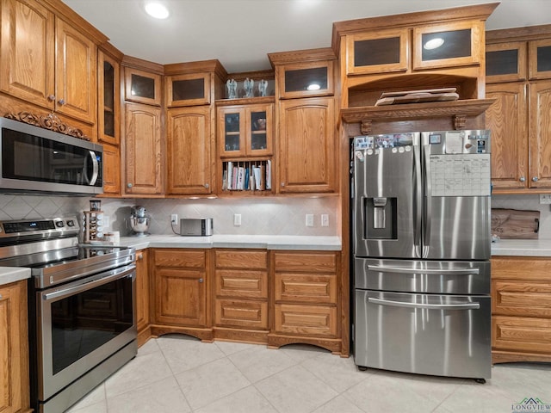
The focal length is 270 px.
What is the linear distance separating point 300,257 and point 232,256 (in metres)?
0.60

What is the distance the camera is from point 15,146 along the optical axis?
1.58 meters

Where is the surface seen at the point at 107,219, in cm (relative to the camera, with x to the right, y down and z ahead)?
(-171, 14, 277)

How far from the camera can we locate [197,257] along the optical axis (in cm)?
244

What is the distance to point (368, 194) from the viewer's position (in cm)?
201

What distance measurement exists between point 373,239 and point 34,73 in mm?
2560

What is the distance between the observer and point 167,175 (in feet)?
9.18

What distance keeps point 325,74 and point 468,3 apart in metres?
1.11

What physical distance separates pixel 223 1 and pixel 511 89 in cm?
240

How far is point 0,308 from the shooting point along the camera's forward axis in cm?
135

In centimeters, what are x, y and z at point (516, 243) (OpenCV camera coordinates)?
(198, 31, 223)

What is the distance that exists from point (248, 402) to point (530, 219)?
284 cm

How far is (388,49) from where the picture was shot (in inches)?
84.7

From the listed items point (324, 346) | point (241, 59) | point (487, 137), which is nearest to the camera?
point (487, 137)

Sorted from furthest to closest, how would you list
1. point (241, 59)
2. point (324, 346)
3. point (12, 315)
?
point (241, 59) → point (324, 346) → point (12, 315)

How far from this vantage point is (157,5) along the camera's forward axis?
1919 mm

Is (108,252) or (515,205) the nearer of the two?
(108,252)

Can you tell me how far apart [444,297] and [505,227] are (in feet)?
3.97

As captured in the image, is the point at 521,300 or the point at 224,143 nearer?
the point at 521,300

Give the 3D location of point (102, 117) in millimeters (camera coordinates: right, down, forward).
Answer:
(-1497, -773, 2365)

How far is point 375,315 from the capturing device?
200cm

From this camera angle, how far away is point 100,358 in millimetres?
1848

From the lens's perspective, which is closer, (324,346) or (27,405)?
(27,405)
